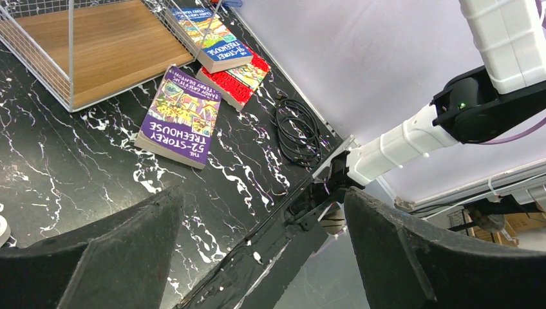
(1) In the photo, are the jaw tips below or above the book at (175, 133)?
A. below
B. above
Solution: A. below
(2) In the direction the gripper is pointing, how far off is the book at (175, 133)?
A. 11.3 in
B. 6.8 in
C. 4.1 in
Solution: A. 11.3 in
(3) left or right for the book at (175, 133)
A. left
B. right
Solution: A. left
